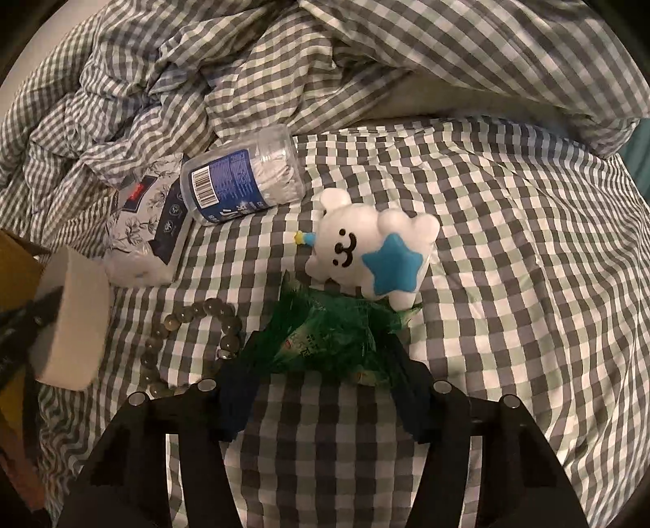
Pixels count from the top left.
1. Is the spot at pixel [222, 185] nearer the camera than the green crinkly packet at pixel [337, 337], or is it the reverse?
The green crinkly packet at pixel [337, 337]
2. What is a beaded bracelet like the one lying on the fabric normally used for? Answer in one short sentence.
It is worn around the wrist as jewelry.
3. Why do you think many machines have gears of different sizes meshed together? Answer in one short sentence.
Meshing different-sized gears changes the speed and turning force passed from one shaft to another.
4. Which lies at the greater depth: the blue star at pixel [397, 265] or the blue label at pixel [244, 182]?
The blue label
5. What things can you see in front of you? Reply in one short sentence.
I see a clear container, a patterned packet, a beaded bracelet, a white bear-like toy and a crinkly wrapper on checkered bedding.
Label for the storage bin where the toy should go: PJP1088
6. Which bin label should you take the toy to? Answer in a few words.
Bin PJP1088
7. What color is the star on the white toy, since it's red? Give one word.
Blue
